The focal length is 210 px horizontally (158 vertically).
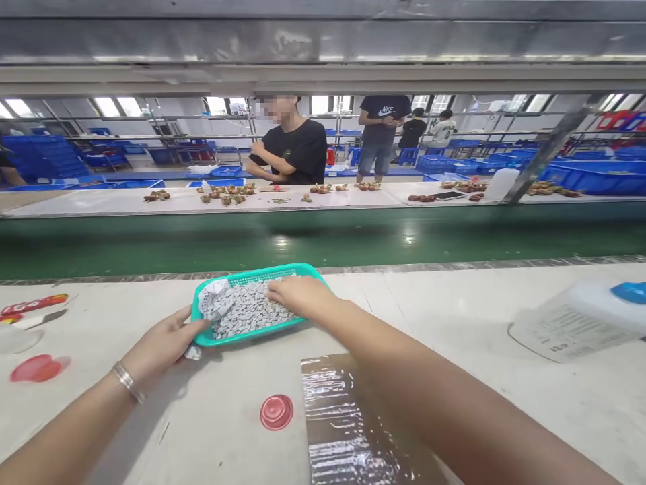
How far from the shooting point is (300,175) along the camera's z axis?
1.162 meters

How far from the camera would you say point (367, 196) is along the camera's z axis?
98.0 cm

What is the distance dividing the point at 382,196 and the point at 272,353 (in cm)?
89.3

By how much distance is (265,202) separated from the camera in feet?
2.937

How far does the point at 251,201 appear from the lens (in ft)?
2.955

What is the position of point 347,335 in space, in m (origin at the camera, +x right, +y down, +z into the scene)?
(0.026, 0.138, 0.243)

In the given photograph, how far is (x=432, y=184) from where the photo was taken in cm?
117.1

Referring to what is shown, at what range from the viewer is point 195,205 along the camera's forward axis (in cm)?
85.7

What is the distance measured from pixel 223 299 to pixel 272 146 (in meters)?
1.179

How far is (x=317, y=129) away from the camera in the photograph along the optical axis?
1096 millimetres

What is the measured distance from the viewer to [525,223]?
1076mm

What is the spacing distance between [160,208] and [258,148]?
2.305 ft

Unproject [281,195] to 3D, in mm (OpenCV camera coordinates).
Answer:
(-197, -296, 966)

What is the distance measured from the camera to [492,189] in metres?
0.932

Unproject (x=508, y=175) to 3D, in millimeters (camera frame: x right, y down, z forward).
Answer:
(747, -362, 886)
